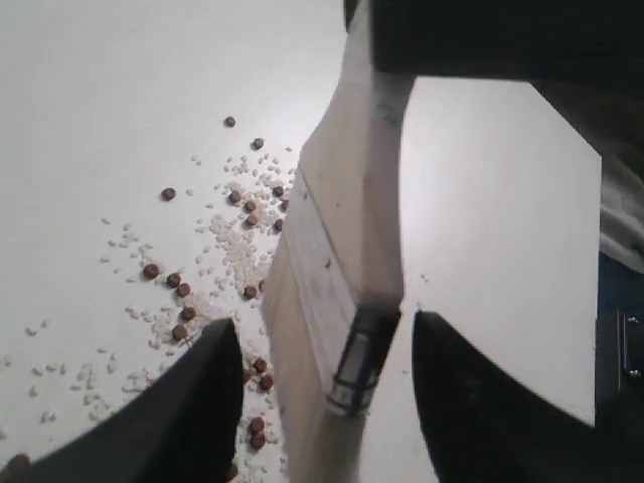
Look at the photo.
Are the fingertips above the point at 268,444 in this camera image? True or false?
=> True
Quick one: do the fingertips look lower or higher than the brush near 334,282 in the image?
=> Lower
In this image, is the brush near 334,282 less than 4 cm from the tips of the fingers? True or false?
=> True
